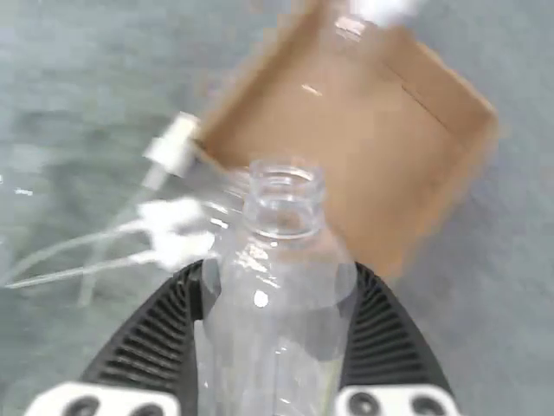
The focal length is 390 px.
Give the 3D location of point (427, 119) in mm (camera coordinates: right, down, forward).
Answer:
(125, -79, 344)

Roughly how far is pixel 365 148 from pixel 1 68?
0.933 ft

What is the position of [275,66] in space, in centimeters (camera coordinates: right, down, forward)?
(-0.7, -11.6, 31.8)

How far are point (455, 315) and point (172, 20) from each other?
0.318m

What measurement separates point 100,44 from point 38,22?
4.7cm

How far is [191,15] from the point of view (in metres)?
0.309

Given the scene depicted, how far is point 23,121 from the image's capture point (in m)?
0.280

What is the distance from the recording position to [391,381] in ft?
0.273

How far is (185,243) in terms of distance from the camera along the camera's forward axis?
28.6 centimetres

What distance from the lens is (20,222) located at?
0.276 meters

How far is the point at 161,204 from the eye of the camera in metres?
0.288

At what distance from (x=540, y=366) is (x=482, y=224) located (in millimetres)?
122

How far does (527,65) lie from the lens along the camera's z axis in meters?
0.358

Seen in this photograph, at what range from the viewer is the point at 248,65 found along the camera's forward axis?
309 millimetres

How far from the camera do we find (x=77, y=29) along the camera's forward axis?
29.2cm

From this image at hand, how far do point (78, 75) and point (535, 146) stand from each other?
378mm

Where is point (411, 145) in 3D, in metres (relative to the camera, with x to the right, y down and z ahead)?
(0.111, -0.056, 0.341)

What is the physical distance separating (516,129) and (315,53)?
0.190 meters
